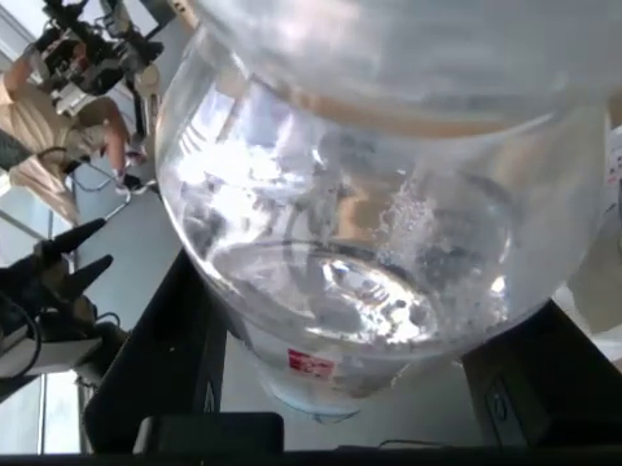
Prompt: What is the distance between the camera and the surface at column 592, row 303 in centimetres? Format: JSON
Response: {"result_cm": 50.5}

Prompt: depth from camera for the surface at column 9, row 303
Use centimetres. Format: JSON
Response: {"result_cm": 51.0}

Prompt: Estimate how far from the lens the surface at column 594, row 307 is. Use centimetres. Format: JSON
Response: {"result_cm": 50.2}

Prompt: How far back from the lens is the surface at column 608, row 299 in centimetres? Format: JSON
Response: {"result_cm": 49.8}

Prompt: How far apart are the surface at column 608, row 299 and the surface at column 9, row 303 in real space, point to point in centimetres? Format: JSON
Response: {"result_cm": 71.8}

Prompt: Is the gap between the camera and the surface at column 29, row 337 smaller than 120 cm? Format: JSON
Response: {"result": true}

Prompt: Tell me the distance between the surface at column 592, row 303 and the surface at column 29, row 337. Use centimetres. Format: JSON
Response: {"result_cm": 69.2}

